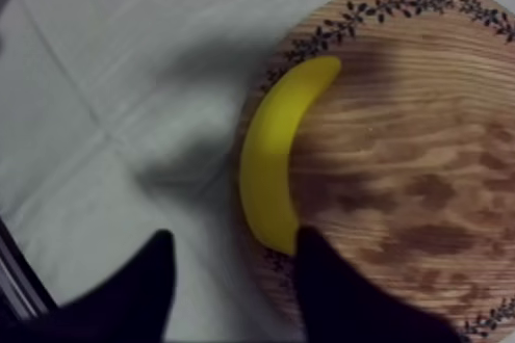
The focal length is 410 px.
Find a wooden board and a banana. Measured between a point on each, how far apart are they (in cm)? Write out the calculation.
Wooden board: at (439, 153), depth ≈ 28.4 cm
Banana: at (306, 81), depth ≈ 26.4 cm
Difference in the image plane ≈ 11.7 cm
Depth difference = 28.4 - 26.4 = 2.0 cm
Straight-line distance = sqrt(difference in the image plane^2 + depth difference^2) = sqrt(11.7^2 + 2.0^2) = 11.9 cm
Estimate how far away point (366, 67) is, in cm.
29.3
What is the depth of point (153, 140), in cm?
31.1
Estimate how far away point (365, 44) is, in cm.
29.2
